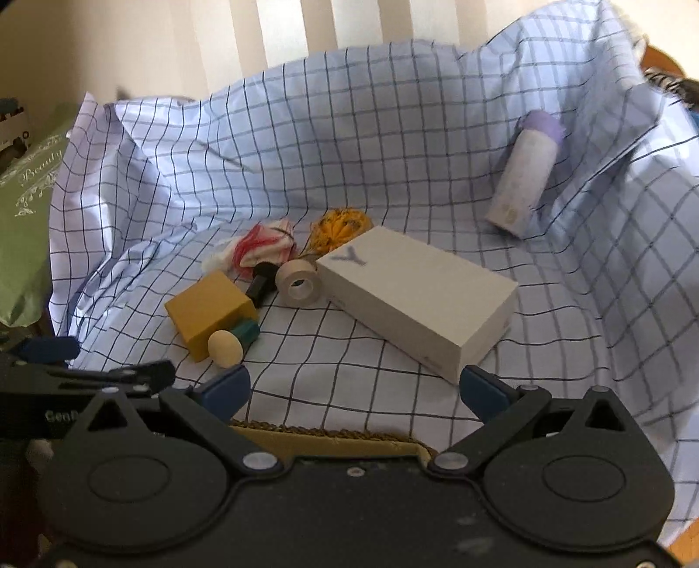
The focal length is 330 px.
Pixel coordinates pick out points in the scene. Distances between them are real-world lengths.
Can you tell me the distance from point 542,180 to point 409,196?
21.3 centimetres

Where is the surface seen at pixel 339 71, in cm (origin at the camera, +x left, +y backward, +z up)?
(2.9, -42.0, 33.1)

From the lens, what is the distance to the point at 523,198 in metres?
0.372

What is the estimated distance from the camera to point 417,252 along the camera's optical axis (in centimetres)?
31.8

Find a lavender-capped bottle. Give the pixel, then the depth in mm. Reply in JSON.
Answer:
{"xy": [524, 171], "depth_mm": 367}

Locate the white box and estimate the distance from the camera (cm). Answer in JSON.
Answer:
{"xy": [420, 297], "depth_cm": 26.7}

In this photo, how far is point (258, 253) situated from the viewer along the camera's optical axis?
0.392 metres

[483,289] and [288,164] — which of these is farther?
[288,164]

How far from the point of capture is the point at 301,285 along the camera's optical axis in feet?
1.179

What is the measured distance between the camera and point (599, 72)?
0.960ft

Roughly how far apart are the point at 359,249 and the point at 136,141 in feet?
1.598

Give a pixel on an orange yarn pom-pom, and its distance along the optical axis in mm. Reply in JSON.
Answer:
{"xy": [339, 227], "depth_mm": 410}

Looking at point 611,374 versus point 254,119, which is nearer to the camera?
point 611,374

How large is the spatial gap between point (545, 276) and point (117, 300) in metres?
0.582

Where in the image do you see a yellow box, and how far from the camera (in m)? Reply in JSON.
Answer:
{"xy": [210, 308], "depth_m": 0.321}

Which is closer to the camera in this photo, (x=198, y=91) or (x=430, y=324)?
(x=430, y=324)

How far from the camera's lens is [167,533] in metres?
0.033

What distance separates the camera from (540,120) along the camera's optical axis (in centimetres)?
35.4

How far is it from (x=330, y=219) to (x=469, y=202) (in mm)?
220

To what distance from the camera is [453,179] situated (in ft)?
1.537

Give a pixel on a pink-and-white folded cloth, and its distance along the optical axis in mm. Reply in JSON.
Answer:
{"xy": [267, 249], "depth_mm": 393}

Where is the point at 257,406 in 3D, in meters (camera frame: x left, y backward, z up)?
(0.087, -0.257, -0.100)

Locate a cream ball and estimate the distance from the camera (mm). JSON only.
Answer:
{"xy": [225, 348], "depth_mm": 288}
